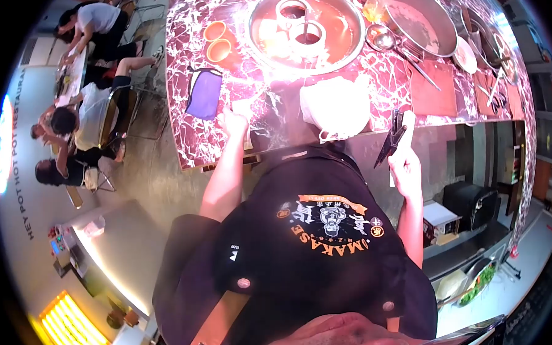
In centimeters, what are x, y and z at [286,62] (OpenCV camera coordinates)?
(3.6, -41.1, 62.8)

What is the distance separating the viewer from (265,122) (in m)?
0.629

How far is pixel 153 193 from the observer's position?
1555 mm

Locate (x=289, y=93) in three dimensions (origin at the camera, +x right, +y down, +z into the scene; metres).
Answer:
(0.043, -0.263, 0.593)

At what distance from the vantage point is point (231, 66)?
0.573 meters

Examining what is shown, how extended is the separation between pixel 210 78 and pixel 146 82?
1426 mm

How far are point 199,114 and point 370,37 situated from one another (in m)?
0.674

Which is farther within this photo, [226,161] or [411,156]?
[226,161]

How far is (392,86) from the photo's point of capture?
52.2 centimetres

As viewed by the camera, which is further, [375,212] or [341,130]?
[341,130]

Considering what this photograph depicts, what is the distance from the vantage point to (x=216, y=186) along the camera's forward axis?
1.447 ft

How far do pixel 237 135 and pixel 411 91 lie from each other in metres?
0.619

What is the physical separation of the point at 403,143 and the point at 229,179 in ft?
1.301

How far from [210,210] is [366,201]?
1.076 ft

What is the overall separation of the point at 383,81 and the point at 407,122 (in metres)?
0.353

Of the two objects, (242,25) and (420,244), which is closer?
(420,244)

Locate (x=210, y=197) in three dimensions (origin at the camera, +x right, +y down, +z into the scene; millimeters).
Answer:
(-155, 57, 425)

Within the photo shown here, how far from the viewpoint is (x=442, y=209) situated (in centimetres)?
109.4

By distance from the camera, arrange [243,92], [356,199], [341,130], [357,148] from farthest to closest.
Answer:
[357,148] → [243,92] → [341,130] → [356,199]

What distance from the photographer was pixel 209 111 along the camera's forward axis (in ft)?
2.030

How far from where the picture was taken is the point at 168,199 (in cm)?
156.5

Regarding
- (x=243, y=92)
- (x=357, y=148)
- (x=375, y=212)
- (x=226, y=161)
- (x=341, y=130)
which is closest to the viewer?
(x=375, y=212)

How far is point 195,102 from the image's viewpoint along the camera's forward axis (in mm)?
628
